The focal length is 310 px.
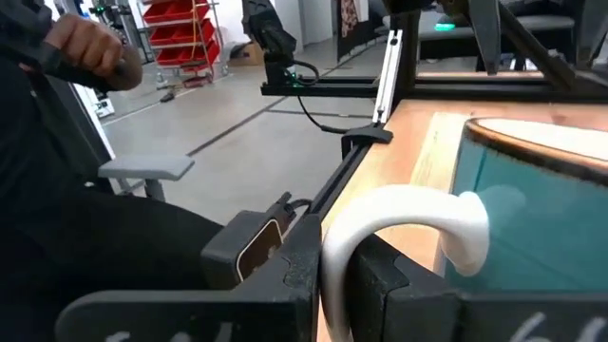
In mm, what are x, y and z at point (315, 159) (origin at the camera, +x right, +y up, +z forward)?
(92, 86, 1945)

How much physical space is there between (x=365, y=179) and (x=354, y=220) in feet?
0.77

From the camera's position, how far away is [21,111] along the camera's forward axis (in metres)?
0.57

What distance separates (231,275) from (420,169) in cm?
22.6

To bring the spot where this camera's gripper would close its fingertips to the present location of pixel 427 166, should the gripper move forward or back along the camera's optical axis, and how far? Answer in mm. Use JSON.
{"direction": "forward", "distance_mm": 207}

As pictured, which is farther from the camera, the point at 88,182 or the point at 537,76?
the point at 88,182

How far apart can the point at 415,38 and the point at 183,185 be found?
5.455 feet

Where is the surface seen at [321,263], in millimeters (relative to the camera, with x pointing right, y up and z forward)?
(5, -24, 82)

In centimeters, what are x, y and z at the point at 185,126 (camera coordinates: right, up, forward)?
(-103.1, 41.0, 273.8)

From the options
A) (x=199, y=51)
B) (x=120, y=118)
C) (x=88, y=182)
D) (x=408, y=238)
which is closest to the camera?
(x=408, y=238)

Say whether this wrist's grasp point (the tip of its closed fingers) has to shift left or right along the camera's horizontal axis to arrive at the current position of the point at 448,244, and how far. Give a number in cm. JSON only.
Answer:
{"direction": "right", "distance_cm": 3.3}

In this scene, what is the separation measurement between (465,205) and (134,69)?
27.29 inches

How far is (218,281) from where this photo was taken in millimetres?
169

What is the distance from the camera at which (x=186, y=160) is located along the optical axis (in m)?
0.76

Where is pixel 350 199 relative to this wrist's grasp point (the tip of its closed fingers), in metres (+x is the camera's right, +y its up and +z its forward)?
(0.034, -0.006, 0.172)

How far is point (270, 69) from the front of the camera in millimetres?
592

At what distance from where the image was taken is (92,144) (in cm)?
73.6

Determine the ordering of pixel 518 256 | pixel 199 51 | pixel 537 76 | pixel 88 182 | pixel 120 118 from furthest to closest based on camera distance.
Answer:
1. pixel 199 51
2. pixel 120 118
3. pixel 88 182
4. pixel 537 76
5. pixel 518 256

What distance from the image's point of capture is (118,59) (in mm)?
549

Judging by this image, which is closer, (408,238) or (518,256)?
(518,256)

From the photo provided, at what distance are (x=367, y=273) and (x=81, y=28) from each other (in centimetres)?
61.7

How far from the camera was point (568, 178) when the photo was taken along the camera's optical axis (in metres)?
0.07

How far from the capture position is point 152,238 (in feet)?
1.79

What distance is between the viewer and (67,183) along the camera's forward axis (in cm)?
65.6

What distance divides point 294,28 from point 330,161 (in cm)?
351.0

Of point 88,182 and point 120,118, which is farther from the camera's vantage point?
point 120,118

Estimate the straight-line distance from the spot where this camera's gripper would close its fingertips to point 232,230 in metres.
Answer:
0.09
